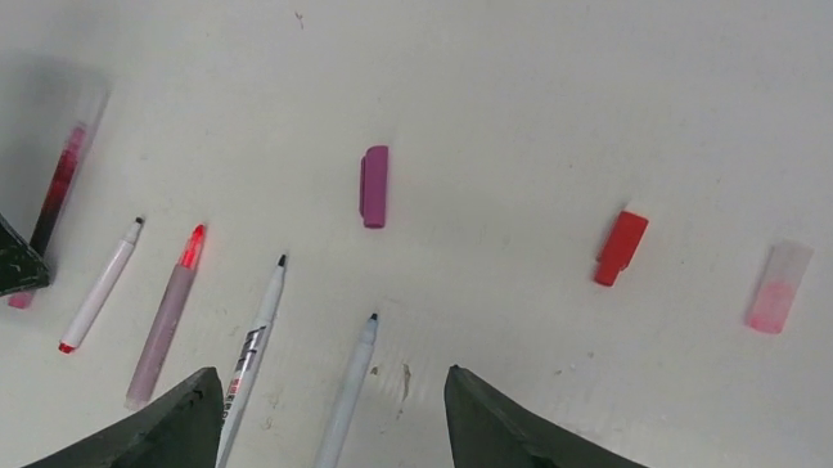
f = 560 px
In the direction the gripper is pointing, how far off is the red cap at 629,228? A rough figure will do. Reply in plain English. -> To be level with the red cap at 629,228, the gripper must still advance 11 centimeters.
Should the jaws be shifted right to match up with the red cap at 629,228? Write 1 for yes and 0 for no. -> 1
